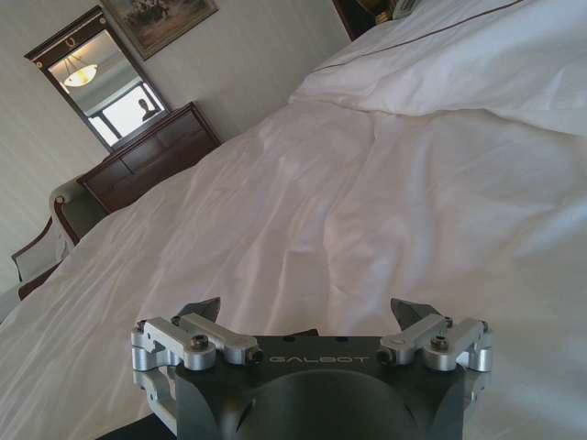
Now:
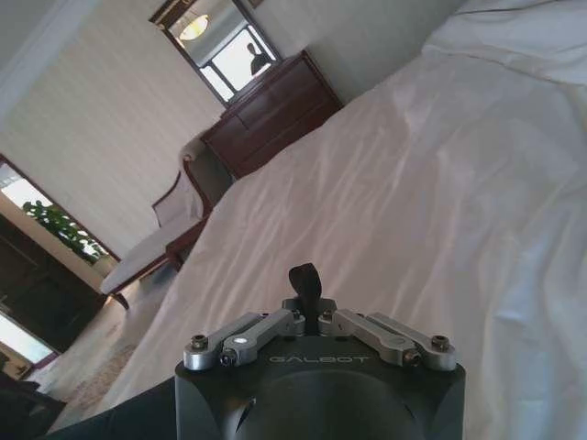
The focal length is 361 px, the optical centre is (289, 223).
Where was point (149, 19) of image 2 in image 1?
[25, 55]
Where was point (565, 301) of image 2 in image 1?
[335, 225]
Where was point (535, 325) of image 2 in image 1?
[316, 247]
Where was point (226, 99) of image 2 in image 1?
[110, 144]
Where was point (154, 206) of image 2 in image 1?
[15, 257]
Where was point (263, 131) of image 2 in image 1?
[149, 176]
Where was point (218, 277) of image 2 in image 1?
[70, 291]
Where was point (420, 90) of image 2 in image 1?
[277, 123]
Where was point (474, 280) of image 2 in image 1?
[284, 232]
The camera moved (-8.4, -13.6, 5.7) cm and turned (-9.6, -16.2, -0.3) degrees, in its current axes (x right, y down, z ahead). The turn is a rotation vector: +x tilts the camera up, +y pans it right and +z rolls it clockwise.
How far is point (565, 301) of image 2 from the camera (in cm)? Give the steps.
Match in image 1: (335, 225)
Lens distortion: small
Corrected for the turn = (335, 225) rotated by (9.6, 16.2, 0.3) degrees = (448, 162)
Parallax in y = 162 - 301 = -139 px
Pixels from centre = 162 - 223 = -61 px
Depth = (focal length × move down - pixels from centre × move ahead) / parallax = (361 × (-13.6) - (-61) × 5.7) / (-139) = (-4909.6 - (-347.7)) / (-139) = -4561.9 / (-139) = 32.8 cm
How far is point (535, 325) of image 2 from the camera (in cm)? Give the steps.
Match in image 1: (316, 247)
Lens distortion: small
Corrected for the turn = (316, 247) rotated by (9.6, 16.2, 0.3) degrees = (424, 186)
Parallax in y = 186 - 325 = -139 px
Pixels from centre = 186 - 223 = -37 px
Depth = (focal length × move down - pixels from centre × move ahead) / parallax = (361 × (-13.6) - (-37) × 5.7) / (-139) = (-4909.6 - (-210.9)) / (-139) = -4698.7 / (-139) = 33.8 cm
